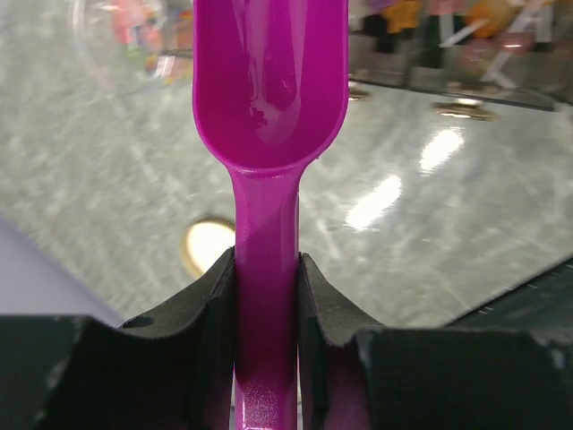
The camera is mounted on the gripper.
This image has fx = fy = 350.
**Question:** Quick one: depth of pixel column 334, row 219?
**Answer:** 32.3cm

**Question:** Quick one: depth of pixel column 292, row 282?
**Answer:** 12.3cm

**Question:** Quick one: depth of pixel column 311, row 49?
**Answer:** 11.8cm

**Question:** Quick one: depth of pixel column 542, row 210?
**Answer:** 26.5cm

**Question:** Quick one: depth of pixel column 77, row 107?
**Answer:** 35.6cm

